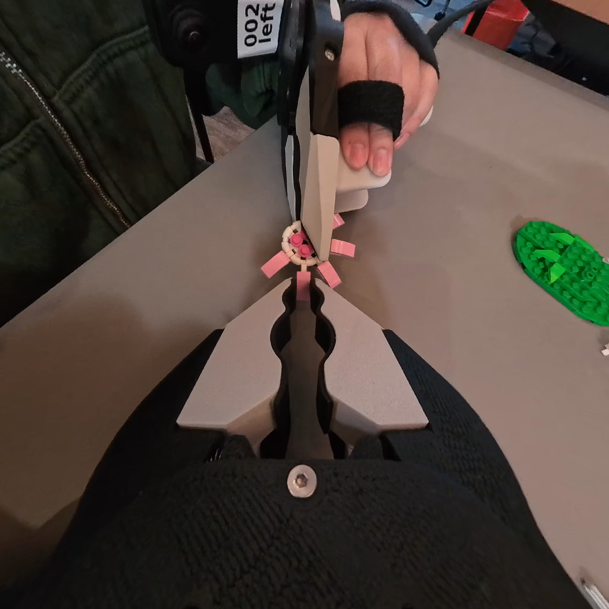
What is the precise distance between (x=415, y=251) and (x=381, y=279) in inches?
1.53

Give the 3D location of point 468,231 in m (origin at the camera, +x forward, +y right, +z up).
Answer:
(0.206, 0.132, 0.059)

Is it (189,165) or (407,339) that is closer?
(407,339)

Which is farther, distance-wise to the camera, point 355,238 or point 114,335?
point 355,238

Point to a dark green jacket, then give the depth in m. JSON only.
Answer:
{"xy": [66, 132], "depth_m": 0.170}

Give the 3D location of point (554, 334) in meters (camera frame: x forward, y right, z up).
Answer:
(0.177, 0.174, -0.021)

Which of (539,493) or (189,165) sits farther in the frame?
(189,165)

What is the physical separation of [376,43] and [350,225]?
3.98 inches

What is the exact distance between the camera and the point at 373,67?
143 millimetres

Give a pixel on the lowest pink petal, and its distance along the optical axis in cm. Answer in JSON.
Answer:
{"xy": [303, 291], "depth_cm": 15.0}

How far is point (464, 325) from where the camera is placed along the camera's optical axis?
173 millimetres

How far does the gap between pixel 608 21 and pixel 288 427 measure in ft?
1.682

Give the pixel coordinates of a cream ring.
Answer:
(290,245)

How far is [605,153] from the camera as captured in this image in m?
0.264

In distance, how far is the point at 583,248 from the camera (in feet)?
0.639

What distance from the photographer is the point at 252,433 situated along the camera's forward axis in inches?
2.73

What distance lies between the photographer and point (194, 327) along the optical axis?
15.4 cm

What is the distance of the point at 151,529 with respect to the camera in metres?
0.044

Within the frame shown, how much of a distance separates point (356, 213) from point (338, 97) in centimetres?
7.7

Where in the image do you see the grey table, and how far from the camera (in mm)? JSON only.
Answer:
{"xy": [461, 171], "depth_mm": 232}

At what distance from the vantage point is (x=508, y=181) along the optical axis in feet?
0.765

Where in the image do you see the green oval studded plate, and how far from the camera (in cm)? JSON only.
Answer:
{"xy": [566, 273], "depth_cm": 18.6}
